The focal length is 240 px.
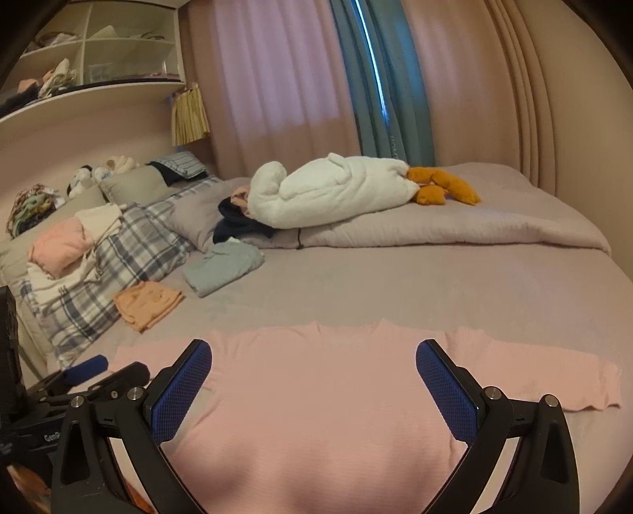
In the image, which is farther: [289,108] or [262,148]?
[262,148]

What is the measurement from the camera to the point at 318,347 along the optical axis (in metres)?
0.39

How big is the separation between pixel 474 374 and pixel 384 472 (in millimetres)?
183

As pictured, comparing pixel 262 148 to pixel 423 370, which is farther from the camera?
pixel 262 148

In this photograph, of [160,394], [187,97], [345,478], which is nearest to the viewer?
[160,394]

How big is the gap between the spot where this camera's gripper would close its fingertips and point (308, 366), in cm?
25.5

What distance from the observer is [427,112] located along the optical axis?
1.04 metres

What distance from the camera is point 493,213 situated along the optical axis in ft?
1.75

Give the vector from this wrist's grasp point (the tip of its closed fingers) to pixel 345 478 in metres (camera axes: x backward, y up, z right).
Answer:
(-0.066, -0.188, 0.031)

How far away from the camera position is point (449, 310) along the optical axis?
1.290 feet

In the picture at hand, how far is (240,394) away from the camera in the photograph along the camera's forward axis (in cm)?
32.9

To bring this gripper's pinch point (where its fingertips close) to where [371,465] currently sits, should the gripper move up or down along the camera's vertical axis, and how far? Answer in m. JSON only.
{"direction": "down", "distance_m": 0.177}

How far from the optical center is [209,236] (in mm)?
892

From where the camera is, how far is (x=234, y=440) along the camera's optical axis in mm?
257

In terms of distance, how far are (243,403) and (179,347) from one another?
0.777 feet

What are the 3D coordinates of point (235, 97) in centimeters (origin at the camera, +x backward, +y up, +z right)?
(-124.8, 116.5, -53.4)

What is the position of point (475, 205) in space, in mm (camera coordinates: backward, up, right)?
(-672, 225, 538)

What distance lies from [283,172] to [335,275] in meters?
0.40

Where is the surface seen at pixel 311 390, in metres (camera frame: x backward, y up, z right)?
(-0.317, -0.167, -0.006)

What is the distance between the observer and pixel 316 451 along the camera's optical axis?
23.2 centimetres

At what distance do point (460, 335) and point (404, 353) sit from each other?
103 millimetres

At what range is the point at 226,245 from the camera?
78.0 cm

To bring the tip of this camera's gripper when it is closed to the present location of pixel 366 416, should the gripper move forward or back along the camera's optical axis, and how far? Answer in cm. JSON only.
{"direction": "forward", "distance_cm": 13.3}

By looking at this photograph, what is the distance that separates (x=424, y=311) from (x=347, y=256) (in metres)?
0.29

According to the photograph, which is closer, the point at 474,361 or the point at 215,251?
the point at 474,361

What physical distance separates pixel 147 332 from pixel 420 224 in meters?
0.78

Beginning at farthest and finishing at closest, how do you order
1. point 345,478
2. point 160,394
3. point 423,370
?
point 345,478 > point 423,370 > point 160,394
